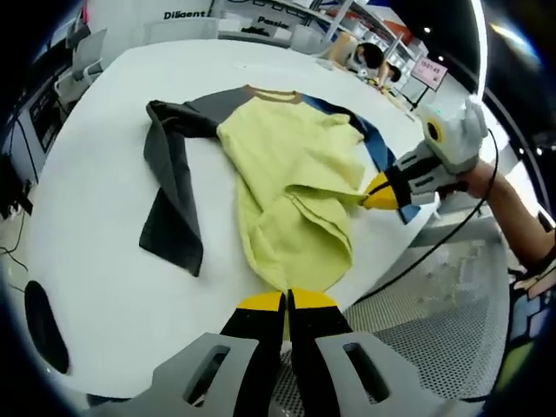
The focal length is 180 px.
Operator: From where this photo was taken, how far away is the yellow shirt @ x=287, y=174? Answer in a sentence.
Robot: Measured from the camera, the yellow shirt @ x=287, y=174 is 20.9 cm away.
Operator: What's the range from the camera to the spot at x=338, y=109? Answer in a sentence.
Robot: Measured from the camera, the spot at x=338, y=109 is 36.6 cm away.
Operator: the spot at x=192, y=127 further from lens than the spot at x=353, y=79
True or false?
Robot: false
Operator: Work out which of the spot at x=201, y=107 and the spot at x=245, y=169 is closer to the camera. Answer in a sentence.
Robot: Checking the spot at x=201, y=107 against the spot at x=245, y=169, the one with less depth is the spot at x=245, y=169.
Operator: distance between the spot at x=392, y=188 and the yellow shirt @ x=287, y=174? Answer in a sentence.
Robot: The vector from the spot at x=392, y=188 to the yellow shirt @ x=287, y=174 has a length of 13.2 cm.
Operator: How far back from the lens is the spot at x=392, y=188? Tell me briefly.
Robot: The camera depth at the spot at x=392, y=188 is 19.8 cm.
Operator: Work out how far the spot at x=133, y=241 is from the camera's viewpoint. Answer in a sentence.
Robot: The distance between the lens and the spot at x=133, y=241 is 12.6 cm.
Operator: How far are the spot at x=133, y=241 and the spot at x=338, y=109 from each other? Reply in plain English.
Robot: Straight-line distance, the spot at x=133, y=241 to the spot at x=338, y=109: 44.1 cm.
